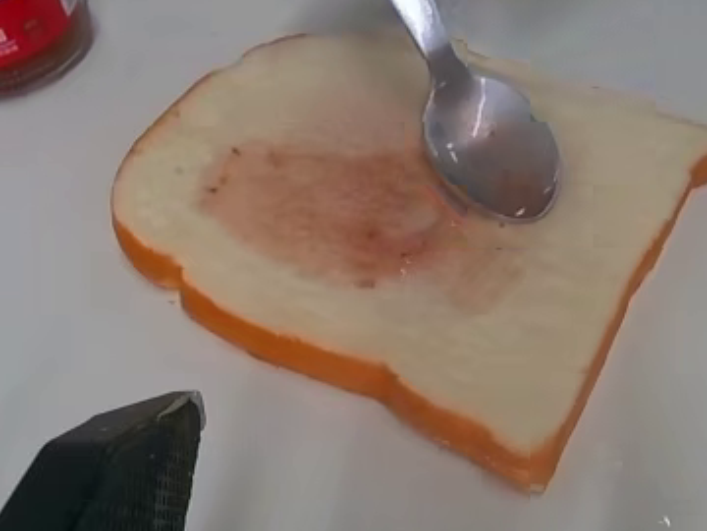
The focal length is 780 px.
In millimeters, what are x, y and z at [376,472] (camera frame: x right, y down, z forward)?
(5, 45, 166)

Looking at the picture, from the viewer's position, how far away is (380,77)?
0.23 metres

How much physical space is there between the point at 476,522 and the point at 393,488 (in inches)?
0.75

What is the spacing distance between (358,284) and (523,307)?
40 mm

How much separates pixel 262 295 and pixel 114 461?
0.363 ft

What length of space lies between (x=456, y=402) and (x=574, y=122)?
0.10m

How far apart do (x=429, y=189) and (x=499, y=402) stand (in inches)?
2.54

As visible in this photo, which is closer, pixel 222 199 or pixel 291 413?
pixel 291 413

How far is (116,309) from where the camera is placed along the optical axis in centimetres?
20.3

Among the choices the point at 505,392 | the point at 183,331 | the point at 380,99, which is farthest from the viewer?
the point at 380,99

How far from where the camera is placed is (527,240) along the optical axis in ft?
0.64

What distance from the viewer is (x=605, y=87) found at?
240 mm

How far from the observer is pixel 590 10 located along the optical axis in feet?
0.87

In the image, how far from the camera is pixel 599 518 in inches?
6.06

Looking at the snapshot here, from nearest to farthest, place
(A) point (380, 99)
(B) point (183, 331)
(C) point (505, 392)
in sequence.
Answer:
(C) point (505, 392) → (B) point (183, 331) → (A) point (380, 99)

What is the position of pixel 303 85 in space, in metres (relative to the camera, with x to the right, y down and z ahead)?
(-0.014, -0.052, 0.233)

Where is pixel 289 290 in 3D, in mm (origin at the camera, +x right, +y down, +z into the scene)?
(-15, 6, 188)

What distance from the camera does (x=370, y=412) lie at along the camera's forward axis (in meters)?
0.17

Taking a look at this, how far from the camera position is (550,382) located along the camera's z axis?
165mm

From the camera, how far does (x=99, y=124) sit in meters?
0.25

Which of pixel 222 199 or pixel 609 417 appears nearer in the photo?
pixel 609 417

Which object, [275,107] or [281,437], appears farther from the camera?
[275,107]

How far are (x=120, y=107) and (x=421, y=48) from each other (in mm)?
108
